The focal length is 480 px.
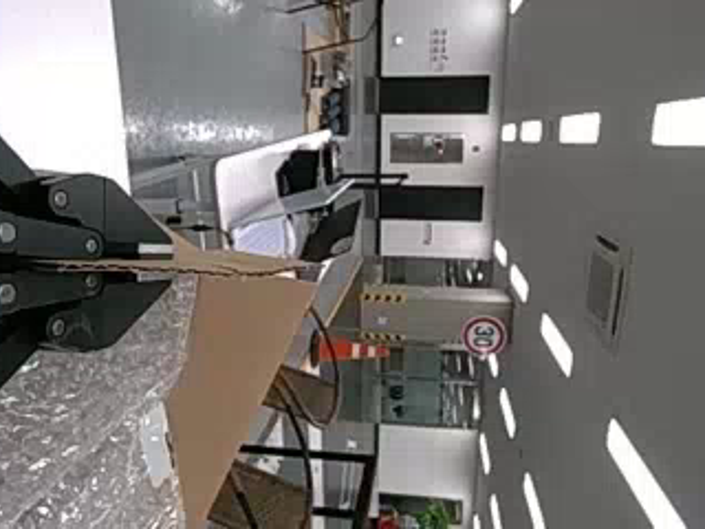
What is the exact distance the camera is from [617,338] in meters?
3.737

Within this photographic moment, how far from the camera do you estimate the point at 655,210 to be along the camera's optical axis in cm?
319.4

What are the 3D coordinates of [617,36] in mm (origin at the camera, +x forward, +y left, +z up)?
(3891, -2222, 1912)

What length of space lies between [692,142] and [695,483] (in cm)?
198.8

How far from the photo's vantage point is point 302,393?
2.235m

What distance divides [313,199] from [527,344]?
625.3 centimetres

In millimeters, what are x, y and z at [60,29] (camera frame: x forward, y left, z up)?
(449, 273, 220)

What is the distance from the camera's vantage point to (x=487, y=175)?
9992 millimetres

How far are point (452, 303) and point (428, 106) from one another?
14.158ft

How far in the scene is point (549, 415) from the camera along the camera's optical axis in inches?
219.76

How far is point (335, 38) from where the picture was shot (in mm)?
5165

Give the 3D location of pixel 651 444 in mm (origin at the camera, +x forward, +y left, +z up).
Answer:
(3161, -2024, -1219)

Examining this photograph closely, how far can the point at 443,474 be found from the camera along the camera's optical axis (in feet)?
38.615

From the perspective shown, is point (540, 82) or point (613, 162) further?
point (540, 82)

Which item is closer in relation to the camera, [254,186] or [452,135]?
[254,186]

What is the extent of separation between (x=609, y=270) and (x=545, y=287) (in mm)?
2057

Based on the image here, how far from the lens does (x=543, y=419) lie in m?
5.861

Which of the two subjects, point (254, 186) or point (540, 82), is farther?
point (540, 82)

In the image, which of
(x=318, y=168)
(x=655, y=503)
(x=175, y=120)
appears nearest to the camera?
(x=318, y=168)

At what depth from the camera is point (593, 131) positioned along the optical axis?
4.370 metres

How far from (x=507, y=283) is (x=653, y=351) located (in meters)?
5.150

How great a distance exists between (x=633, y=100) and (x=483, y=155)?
6.445 metres

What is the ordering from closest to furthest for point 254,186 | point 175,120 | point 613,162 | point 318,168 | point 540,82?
1. point 254,186
2. point 318,168
3. point 175,120
4. point 613,162
5. point 540,82
